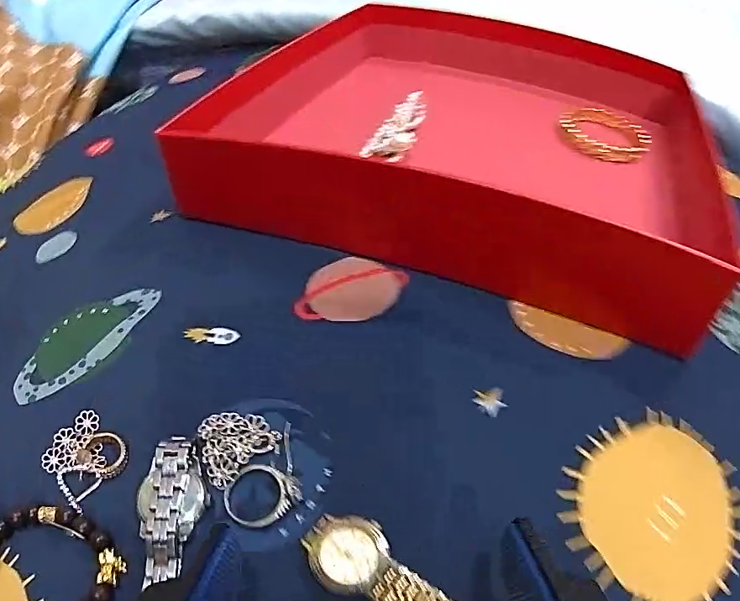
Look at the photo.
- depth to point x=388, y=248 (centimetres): 21.1
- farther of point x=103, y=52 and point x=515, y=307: point x=103, y=52
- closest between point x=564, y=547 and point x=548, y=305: point x=564, y=547
